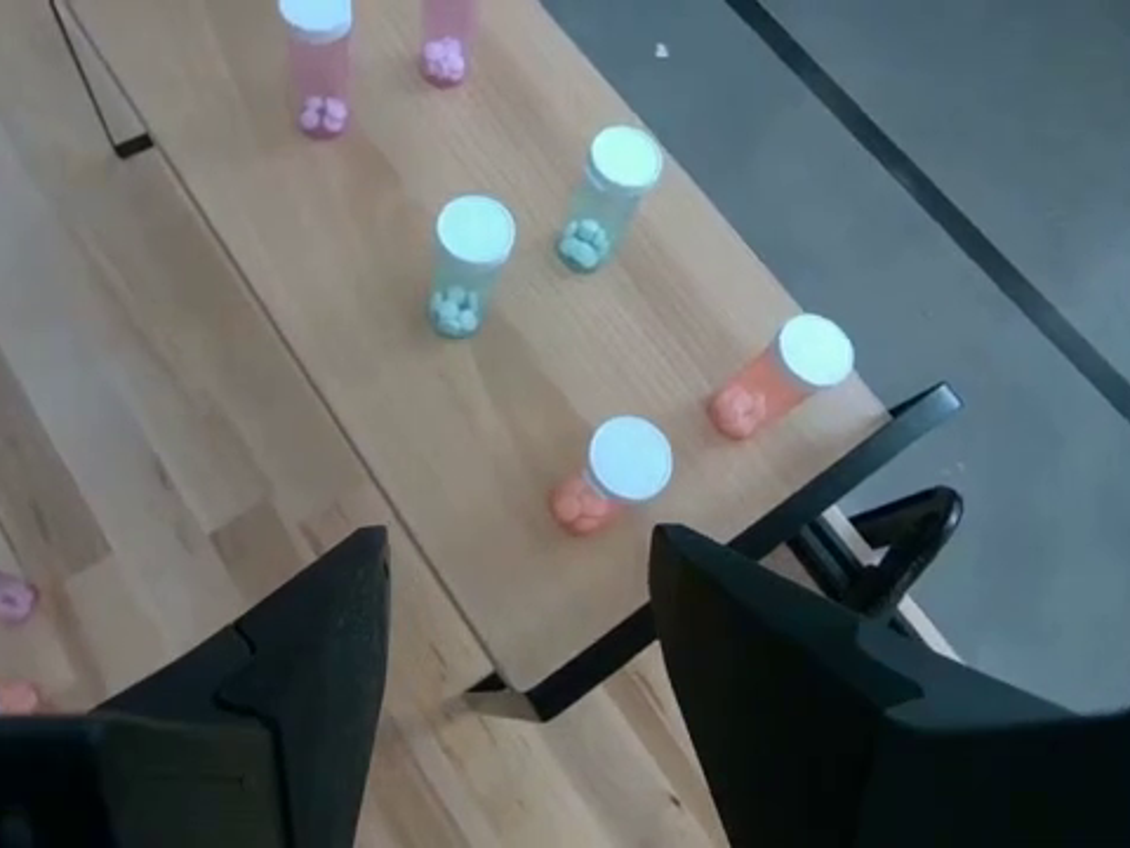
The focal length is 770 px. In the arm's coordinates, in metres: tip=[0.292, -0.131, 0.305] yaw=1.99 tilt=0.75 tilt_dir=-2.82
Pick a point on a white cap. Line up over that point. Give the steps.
White cap: at (629, 458)
Going straight down, the gripper lands at: (424, 684)
Gap right in the image ≈ 0.052 m
Gap up in the image ≈ 0.055 m
Image right, in the arm's axes = (cos(yaw), sin(yaw)) = (cos(1.99), sin(1.99)) = (-0.407, 0.913)
Image up, in the arm's axes = (-sin(yaw), cos(yaw)) = (-0.913, -0.407)
Move = gap right × image right + gap up × image up = 0.052 × (-0.407, 0.913) + 0.055 × (-0.913, -0.407) = (-0.071, 0.025) m
New position = tip + move = (0.292, -0.131) + (-0.071, 0.025) = (0.221, -0.106) m
Distance to move = √((-0.071)² + 0.025²) = 0.075 m
Lined up to begin with (within 0.02 m)? 0.075 ≥ 0.02, so no
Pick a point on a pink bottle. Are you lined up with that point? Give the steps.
Pink bottle: at (803, 363)
Going straight down, the gripper lands at: (424, 684)
Gap right in the image ≈ 0.114 m
Gap up in the image ≈ 0.091 m
Image right, in the arm's axes = (cos(yaw), sin(yaw)) = (cos(1.99), sin(1.99)) = (-0.407, 0.913)
Image up, in the arm's axes = (-sin(yaw), cos(yaw)) = (-0.913, -0.407)
Move = gap right × image right + gap up × image up = 0.114 × (-0.407, 0.913) + 0.091 × (-0.913, -0.407) = (-0.129, 0.067) m
New position = tip + move = (0.292, -0.131) + (-0.129, 0.067) = (0.163, -0.064) m
Distance to move = √((-0.129)² + 0.067²) = 0.145 m
Lined up (within 0.02 m)? 0.145 ≥ 0.02, so no
